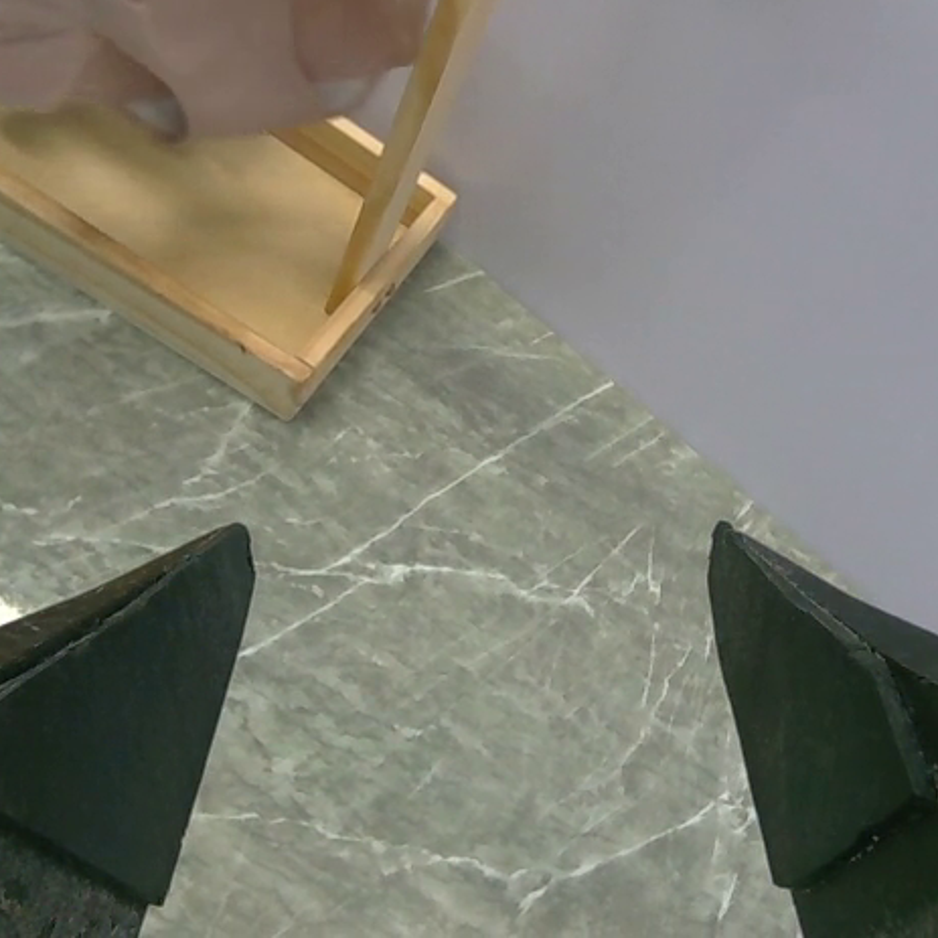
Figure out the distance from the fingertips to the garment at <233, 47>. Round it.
0.42 metres

